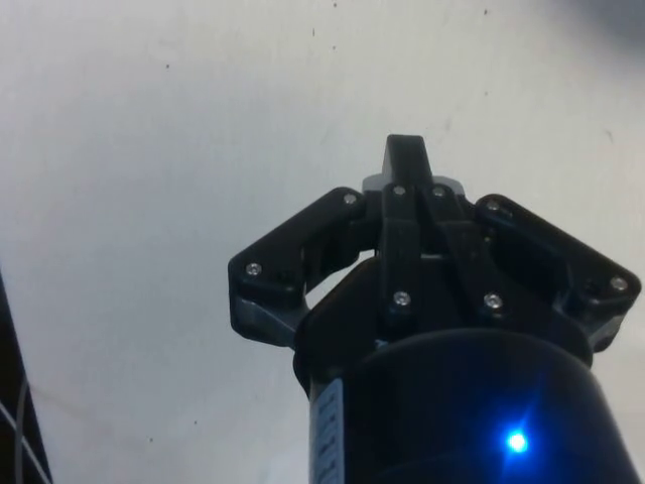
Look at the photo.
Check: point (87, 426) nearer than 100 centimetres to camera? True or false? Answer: True.
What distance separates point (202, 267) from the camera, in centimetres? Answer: 56.6 centimetres.
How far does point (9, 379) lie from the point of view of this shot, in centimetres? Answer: 63.9 centimetres.
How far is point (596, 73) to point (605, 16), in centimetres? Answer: 4.1 centimetres.
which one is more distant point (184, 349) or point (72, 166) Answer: Point (184, 349).
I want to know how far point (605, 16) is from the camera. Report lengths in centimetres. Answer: 45.3 centimetres.
